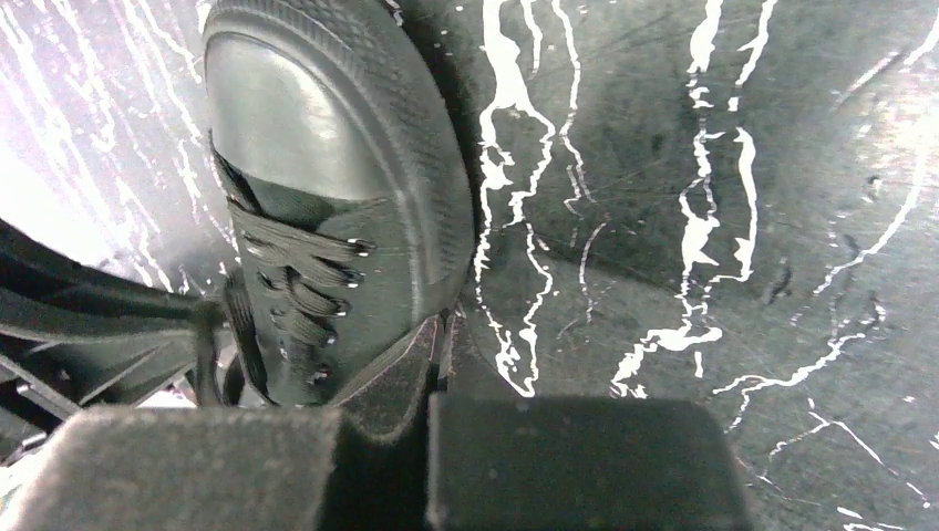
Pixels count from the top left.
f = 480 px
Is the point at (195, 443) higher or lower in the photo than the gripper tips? lower
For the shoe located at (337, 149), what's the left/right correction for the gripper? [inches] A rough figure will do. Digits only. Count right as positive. -1
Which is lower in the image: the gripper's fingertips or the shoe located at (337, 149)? the gripper's fingertips
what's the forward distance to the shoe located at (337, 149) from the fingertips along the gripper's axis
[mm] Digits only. 25
